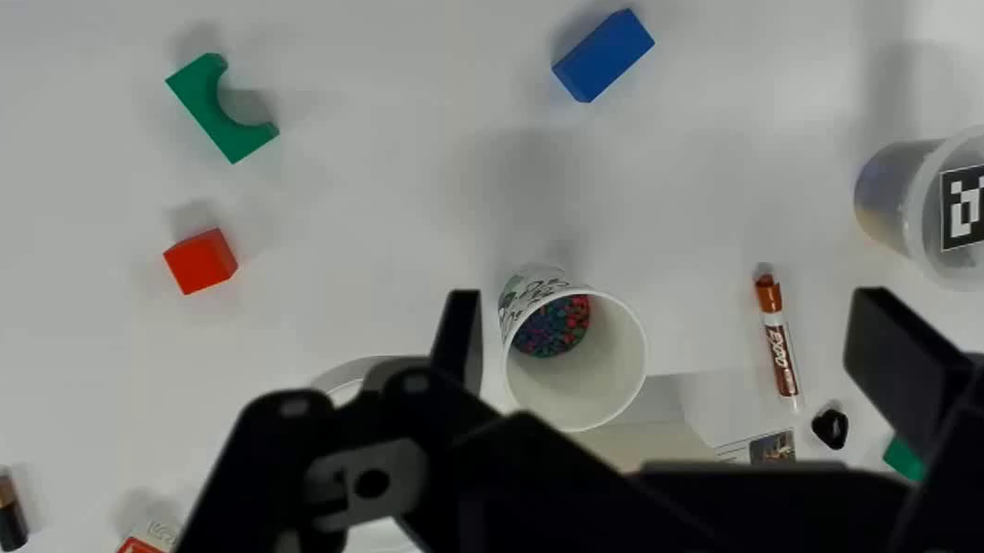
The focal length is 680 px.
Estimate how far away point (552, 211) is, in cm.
49.7
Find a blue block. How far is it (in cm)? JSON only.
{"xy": [604, 56], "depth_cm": 44.1}
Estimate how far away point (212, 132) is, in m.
0.41
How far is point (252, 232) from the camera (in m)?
0.46
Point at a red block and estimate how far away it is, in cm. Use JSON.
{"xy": [202, 260], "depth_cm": 43.3}
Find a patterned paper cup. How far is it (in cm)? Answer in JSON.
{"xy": [583, 386], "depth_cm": 44.7}
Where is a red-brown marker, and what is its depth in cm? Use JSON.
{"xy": [780, 348], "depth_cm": 54.4}
